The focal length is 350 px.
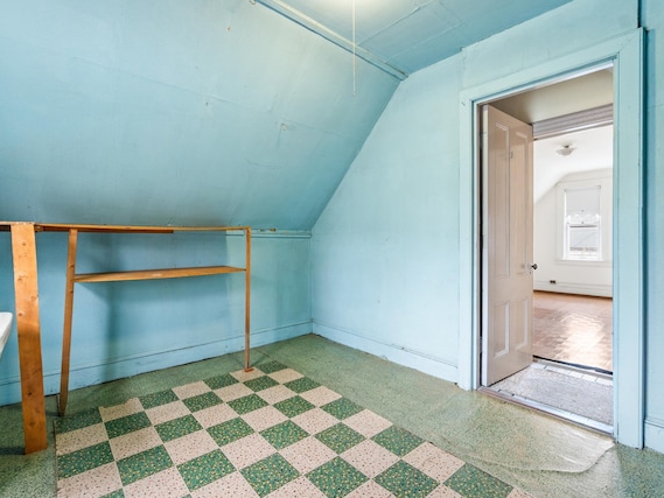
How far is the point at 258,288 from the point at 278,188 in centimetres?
107

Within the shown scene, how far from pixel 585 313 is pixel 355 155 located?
462 centimetres

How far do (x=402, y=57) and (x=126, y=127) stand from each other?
2027 millimetres

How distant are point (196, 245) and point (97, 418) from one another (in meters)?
1.51

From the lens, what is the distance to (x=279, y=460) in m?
1.76

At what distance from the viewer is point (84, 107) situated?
2.01 meters

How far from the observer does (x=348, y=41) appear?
2415 millimetres

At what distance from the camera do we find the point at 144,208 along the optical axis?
273cm

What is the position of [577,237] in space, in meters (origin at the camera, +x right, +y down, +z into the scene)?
(5.08, -0.24, 7.27)

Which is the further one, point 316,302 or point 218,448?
point 316,302

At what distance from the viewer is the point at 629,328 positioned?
6.16 feet

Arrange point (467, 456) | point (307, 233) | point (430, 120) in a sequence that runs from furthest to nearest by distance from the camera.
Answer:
point (307, 233), point (430, 120), point (467, 456)

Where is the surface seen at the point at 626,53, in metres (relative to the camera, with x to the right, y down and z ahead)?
(1.55, -1.03, 1.85)

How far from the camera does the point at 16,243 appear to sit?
1.77 m

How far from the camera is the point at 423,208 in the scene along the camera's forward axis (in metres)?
2.87

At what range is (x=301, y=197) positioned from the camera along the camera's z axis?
3.51 m

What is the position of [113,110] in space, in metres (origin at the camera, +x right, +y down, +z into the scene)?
(-1.34, -0.85, 2.09)

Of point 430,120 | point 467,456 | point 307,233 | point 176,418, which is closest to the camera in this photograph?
point 467,456

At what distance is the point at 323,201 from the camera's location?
3725mm

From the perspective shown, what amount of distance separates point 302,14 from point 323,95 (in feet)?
2.10

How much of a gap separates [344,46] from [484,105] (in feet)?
3.64

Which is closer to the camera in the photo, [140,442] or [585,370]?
[140,442]

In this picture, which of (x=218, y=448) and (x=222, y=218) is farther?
(x=222, y=218)
